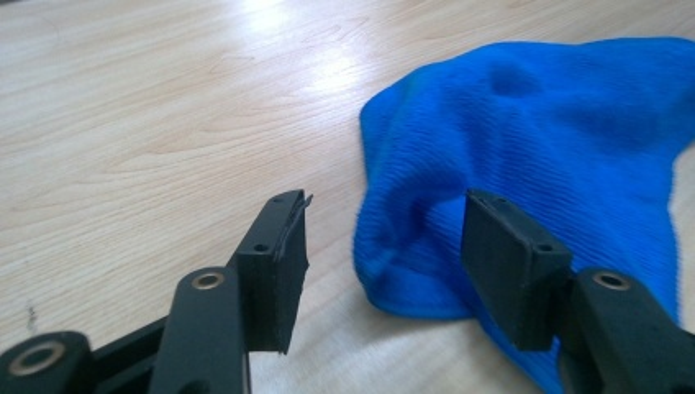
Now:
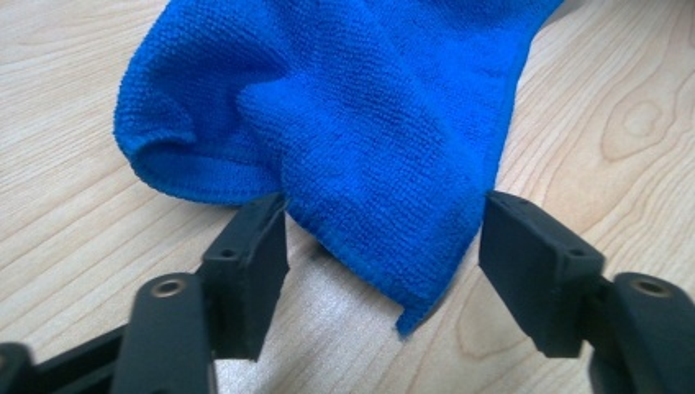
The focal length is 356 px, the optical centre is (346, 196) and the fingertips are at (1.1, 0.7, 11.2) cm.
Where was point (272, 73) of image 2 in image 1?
[454, 190]
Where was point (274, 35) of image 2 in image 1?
[465, 160]
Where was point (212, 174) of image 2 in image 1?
[400, 284]
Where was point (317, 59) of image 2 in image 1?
[495, 182]
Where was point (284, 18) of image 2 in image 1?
[474, 146]
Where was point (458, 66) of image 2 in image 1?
[614, 192]
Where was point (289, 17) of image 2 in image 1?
[479, 146]
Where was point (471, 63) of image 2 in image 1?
[625, 188]
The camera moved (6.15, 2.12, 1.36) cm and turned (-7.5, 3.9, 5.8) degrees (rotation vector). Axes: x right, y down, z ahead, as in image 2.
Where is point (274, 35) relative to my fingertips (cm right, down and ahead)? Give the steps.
Same point in image 1: (465, 160)
Lens distortion: small
Corrected for the turn = (465, 160) rotated by (7.5, -3.9, -5.8) degrees = (435, 102)
Disparity in x = 435 - 274 = 161 px
Pixels from centre = 435 - 346 = 89 px
Depth = (focal length · move right - pixels from centre · move ahead) / disparity = (356 · 6.15 - 89 · 1.36) / 161 = (2189.4 - 121.04) / 161 = 2068.36 / 161 = 12.8 cm
Right of the camera = (x - centre x) · depth / focal length = (274 - 346) · 12.8 / 356 = -2.6 cm
Down from the camera = (y - centre y) · depth / focal length = (35 - 196) · 12.8 / 356 = -5.8 cm
Offset = (right, down, depth) - fingertips = (-2.6, -5.8, 12.8) - (1.1, 0.7, 11.2) = (-3.7, -6.5, 1.6) cm
Between the fingers? no
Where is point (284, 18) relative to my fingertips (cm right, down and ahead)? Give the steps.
Same point in image 1: (474, 146)
Lens distortion: small
Corrected for the turn = (474, 146) rotated by (7.5, -3.9, -5.8) degrees = (443, 87)
Disparity in x = 443 - 284 = 159 px
Pixels from centre = 443 - 346 = 97 px
Depth = (focal length · move right - pixels from centre · move ahead) / disparity = (356 · 6.15 - 97 · 1.36) / 159 = (2189.4 - 131.92) / 159 = 2057.48 / 159 = 12.9 cm
Right of the camera = (x - centre x) · depth / focal length = (284 - 346) · 12.9 / 356 = -2.2 cm
Down from the camera = (y - centre y) · depth / focal length = (18 - 196) · 12.9 / 356 = -6.5 cm
Offset = (right, down, depth) - fingertips = (-2.2, -6.5, 12.9) - (1.1, 0.7, 11.2) = (-3.3, -7.2, 1.7) cm
Between the fingers? no
